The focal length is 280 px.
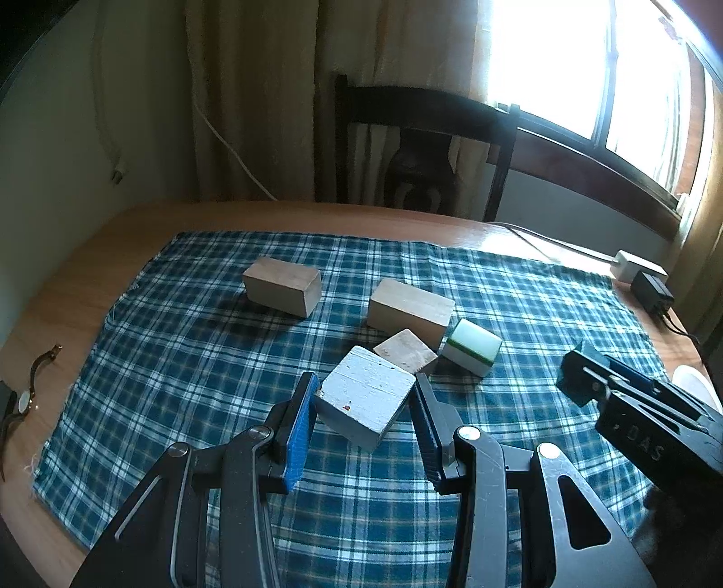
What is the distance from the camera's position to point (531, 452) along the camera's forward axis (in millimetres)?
65

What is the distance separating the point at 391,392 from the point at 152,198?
2.355 ft

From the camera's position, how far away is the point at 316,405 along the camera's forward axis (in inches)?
4.15

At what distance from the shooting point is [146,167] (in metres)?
0.441

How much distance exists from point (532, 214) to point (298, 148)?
60.4cm

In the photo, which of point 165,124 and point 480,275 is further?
point 165,124

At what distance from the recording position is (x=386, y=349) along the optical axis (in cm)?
17.0

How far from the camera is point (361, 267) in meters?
0.278

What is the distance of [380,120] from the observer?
19.47 inches

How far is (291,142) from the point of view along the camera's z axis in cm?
50.9

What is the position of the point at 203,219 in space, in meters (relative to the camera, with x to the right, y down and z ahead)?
(-0.240, -0.133, 0.358)

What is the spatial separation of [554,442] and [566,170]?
0.700m

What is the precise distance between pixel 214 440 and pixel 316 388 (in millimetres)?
92

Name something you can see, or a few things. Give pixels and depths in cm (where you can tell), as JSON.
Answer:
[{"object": "white painted cube", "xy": [365, 398], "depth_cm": 9.9}, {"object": "plaid cloth", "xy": [204, 344], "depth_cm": 19.4}, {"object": "dark chair", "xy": [425, 149], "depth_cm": 52.2}, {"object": "small wooden cube", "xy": [407, 351], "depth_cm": 16.9}, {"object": "green-and-white block", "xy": [472, 346], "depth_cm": 18.5}, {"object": "wristwatch", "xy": [25, 398]}]

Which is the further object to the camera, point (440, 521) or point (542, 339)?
point (542, 339)

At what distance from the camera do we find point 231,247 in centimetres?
29.7

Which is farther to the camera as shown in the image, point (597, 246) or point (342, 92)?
point (597, 246)

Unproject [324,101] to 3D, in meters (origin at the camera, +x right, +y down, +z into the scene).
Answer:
(-0.077, -0.426, 0.461)
